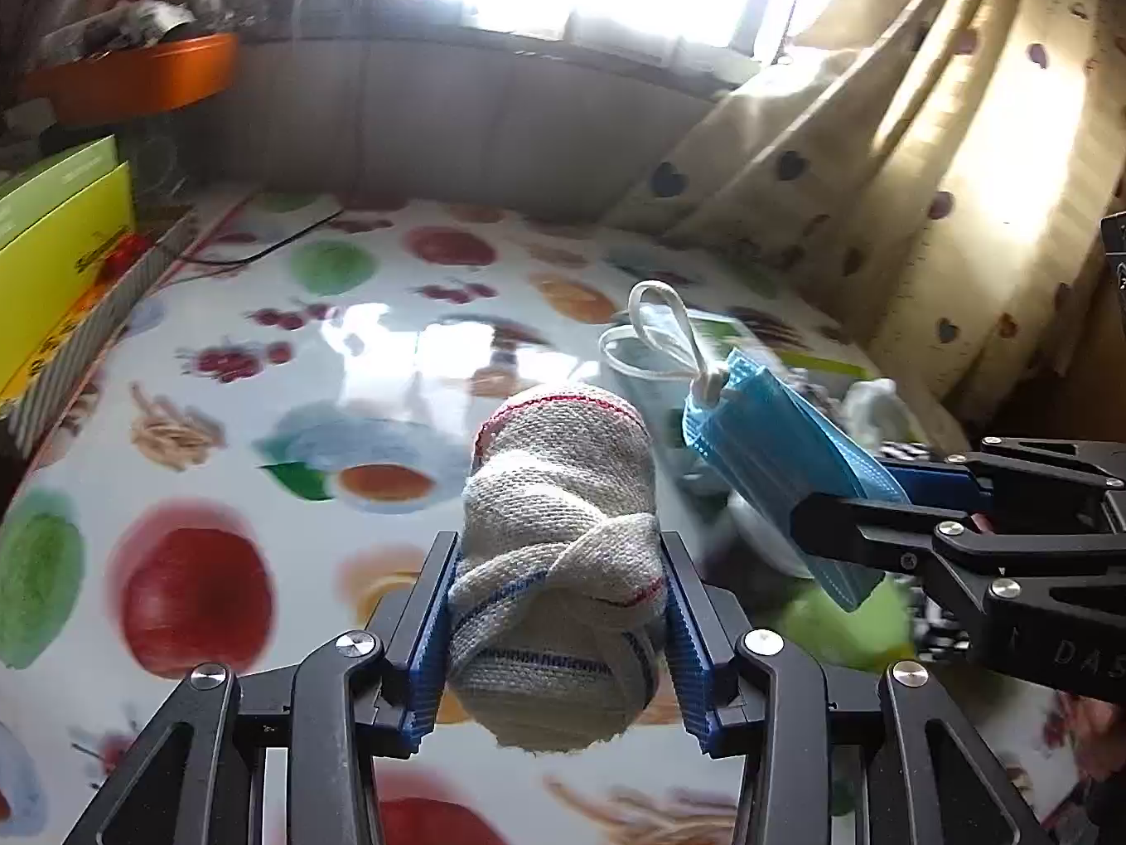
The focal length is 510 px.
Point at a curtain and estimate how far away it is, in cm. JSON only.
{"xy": [928, 150], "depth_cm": 51.5}
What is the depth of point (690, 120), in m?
0.577
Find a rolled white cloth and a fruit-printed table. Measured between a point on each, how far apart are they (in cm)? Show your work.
Rolled white cloth: pixel (564, 489), depth: about 10.2 cm
Fruit-printed table: pixel (224, 440), depth: about 24.9 cm
Gap in the image plane: about 19.1 cm
Depth gap = 24.9 - 10.2 = 14.7 cm
Total distance = sqrt(gap in the image plane^2 + depth gap^2) = sqrt(19.1^2 + 14.7^2) = 24.1 cm
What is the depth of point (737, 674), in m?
0.073
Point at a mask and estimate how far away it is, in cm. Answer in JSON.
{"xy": [770, 458], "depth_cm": 13.5}
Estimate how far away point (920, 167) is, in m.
0.535
